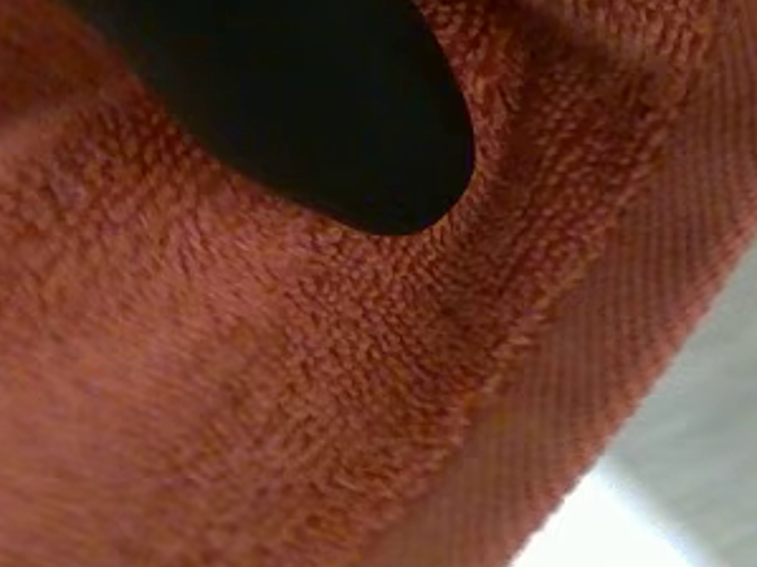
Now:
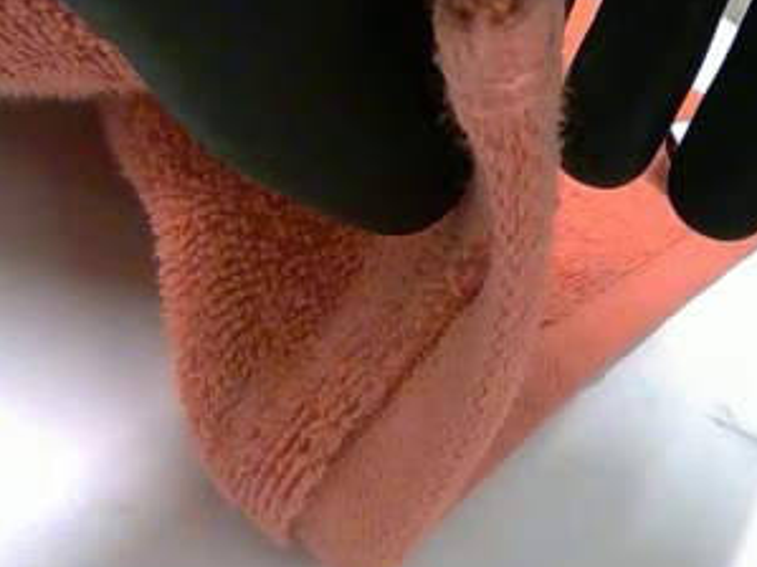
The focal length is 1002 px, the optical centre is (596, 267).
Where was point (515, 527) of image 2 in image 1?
out of view
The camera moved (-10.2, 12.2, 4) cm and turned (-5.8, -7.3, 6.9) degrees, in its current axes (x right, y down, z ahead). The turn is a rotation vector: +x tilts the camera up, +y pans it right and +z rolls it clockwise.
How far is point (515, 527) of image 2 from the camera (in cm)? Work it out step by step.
In image 1: out of view, so can't triangulate
Depth ≈ 18.0 cm
